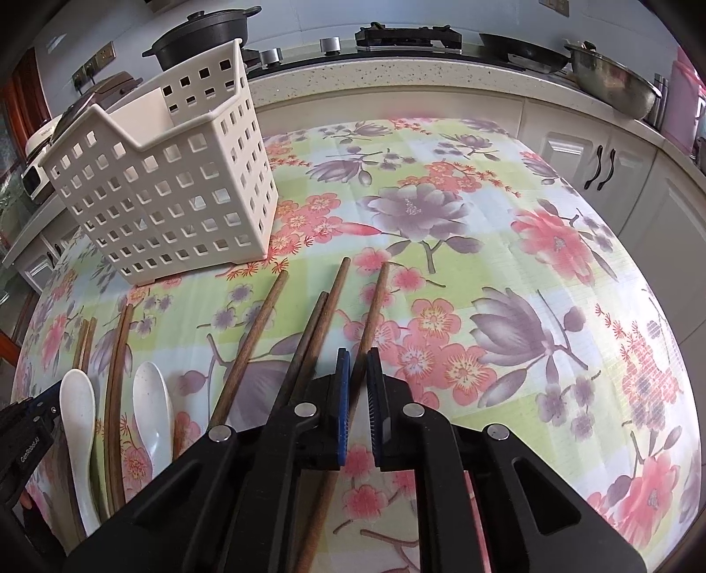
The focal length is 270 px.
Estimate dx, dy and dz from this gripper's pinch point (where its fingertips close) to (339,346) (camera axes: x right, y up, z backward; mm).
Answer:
(-9, 8, -11)

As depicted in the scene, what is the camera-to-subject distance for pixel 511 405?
0.11 meters

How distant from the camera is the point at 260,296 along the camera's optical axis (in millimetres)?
166

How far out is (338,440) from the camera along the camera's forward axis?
6.5cm

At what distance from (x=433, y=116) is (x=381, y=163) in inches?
7.29

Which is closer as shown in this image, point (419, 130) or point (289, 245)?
point (289, 245)

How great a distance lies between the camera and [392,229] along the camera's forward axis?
0.19 meters

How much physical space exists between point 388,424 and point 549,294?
0.467ft

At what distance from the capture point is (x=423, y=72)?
0.882 feet

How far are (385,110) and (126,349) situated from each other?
0.41 metres

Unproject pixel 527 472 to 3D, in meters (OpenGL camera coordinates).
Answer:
(0.043, -0.045, -0.046)

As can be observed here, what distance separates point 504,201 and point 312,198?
16.9cm

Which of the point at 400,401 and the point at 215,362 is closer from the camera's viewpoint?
the point at 400,401

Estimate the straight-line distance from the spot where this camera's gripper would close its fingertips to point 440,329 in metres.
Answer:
0.05

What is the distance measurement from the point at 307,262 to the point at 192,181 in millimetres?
91

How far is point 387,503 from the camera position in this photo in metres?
0.09

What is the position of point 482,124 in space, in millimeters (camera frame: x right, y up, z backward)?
(195, 256, -326)

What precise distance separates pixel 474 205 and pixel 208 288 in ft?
0.71

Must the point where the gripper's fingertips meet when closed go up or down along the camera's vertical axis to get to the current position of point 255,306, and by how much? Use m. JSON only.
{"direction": "up", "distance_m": 0.027}

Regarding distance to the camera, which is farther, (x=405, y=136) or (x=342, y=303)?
(x=405, y=136)

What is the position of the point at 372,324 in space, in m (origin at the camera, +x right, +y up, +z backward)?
(0.009, -0.017, -0.145)

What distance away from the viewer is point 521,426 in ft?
0.34

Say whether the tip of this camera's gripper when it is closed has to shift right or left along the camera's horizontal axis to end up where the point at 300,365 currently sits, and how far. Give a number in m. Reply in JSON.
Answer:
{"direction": "left", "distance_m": 0.029}

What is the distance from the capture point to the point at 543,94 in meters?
0.27

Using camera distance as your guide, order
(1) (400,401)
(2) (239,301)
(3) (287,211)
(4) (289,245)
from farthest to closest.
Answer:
(3) (287,211)
(4) (289,245)
(2) (239,301)
(1) (400,401)

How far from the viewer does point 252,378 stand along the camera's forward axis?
13.3 cm

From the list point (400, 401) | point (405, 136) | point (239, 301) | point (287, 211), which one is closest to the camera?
point (400, 401)
